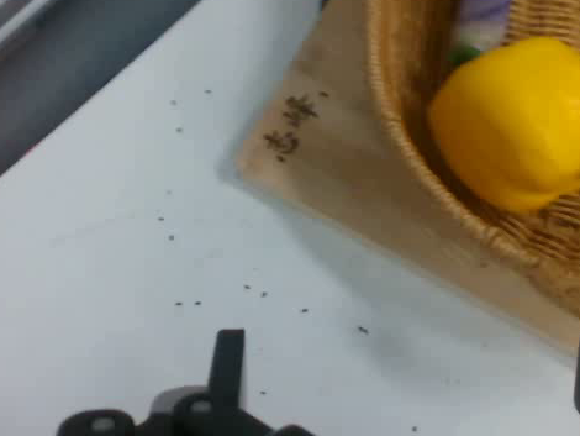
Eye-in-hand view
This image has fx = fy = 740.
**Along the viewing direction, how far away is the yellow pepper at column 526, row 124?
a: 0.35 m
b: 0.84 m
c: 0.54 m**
a

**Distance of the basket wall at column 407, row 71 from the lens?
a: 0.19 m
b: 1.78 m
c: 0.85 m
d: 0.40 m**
d

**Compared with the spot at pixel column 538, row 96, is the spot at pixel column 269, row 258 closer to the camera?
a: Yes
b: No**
b

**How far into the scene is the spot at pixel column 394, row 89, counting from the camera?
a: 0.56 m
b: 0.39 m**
b

